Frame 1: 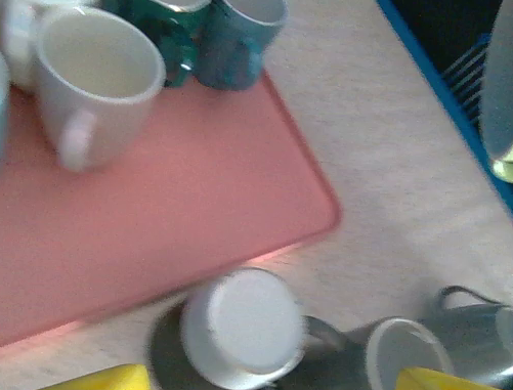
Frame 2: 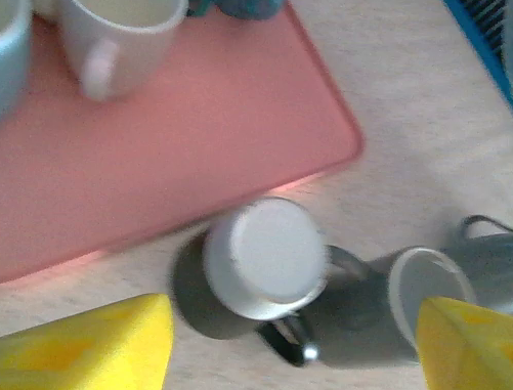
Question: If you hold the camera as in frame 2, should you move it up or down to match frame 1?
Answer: Up

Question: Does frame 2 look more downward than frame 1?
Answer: Yes

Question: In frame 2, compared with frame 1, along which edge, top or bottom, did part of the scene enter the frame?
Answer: Bottom

